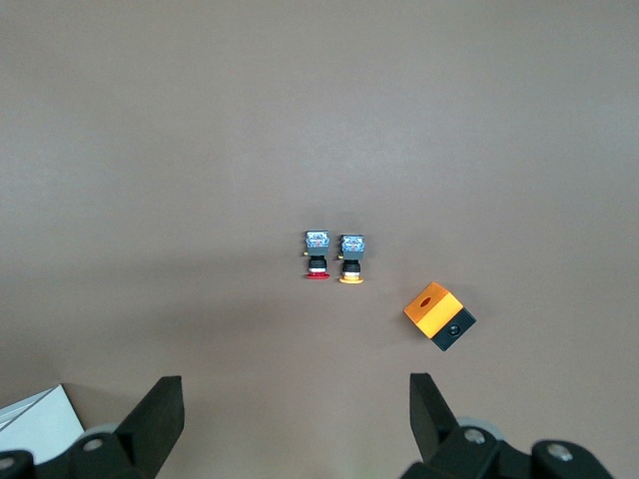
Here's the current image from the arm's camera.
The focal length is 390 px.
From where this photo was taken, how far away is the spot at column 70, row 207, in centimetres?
About 60.7 centimetres
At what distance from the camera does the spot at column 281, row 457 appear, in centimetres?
About 68.0 centimetres
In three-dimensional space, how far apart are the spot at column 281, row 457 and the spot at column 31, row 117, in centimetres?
About 69.2 centimetres
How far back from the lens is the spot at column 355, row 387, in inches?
About 26.4 inches
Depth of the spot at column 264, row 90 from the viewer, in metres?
About 0.603 metres
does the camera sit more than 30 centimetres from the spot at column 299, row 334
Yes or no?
Yes
